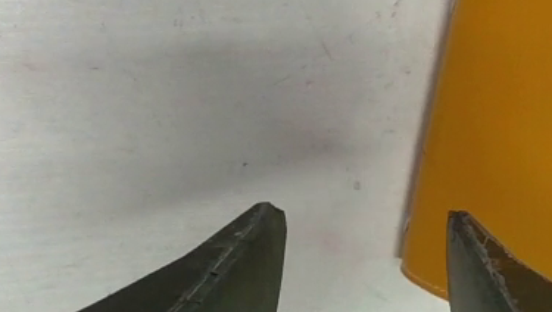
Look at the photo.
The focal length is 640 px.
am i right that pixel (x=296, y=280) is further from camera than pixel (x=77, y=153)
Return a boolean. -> true
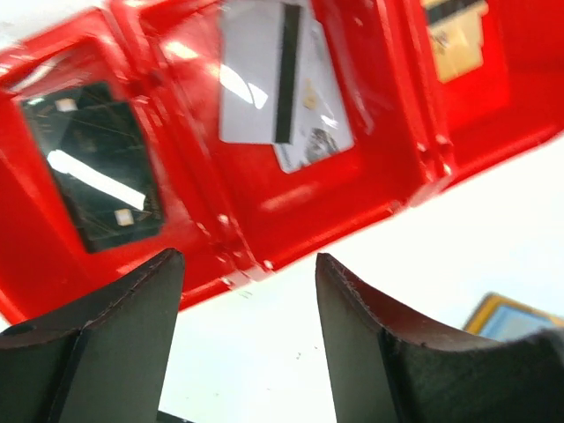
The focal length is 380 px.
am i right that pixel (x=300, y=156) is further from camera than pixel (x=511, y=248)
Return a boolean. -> false
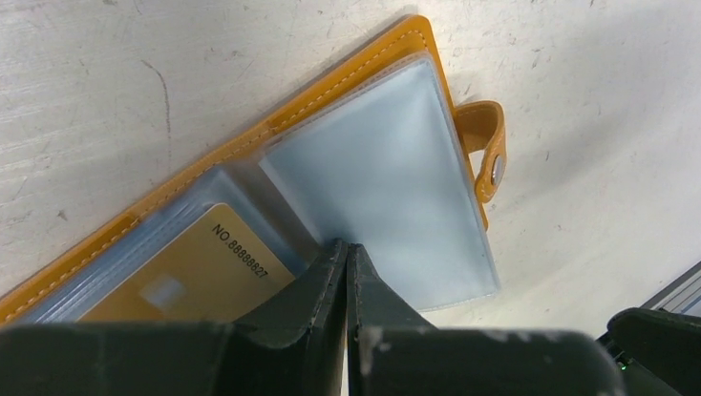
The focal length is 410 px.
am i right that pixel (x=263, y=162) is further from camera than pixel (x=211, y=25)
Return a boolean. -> true
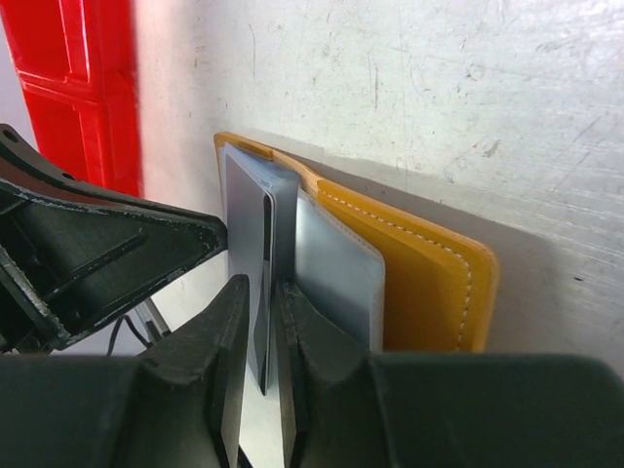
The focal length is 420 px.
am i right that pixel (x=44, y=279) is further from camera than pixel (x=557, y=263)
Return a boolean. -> true
